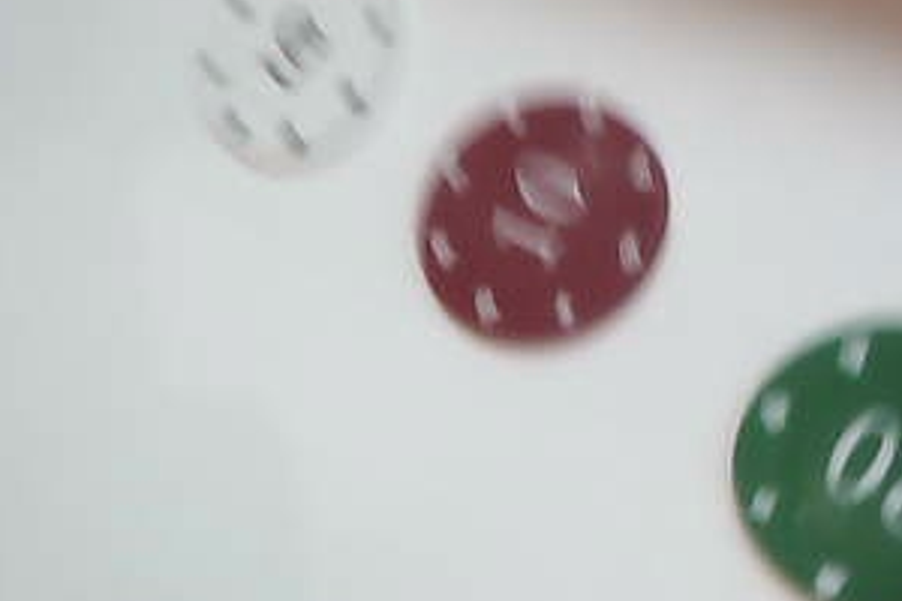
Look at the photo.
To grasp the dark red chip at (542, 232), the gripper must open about 3.8 centimeters.
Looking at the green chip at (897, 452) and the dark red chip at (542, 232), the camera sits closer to the green chip.
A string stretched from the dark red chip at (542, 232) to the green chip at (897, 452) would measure 5.9 centimeters.
